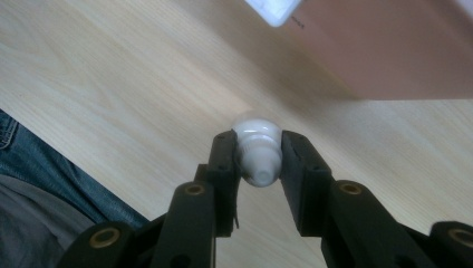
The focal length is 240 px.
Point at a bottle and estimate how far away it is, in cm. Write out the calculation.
Location: (257, 130)
Edge pixels: (239, 152), (281, 152)
Size in pixels = 281 - 239 = 42 px
Real size ~ 1.8 cm
Distance = focal length * real size / size in pixels = 240 * 1.8 / 42 = 10.3 cm
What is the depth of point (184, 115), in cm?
20.2
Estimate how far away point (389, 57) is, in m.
0.11
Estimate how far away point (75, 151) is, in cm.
21.3
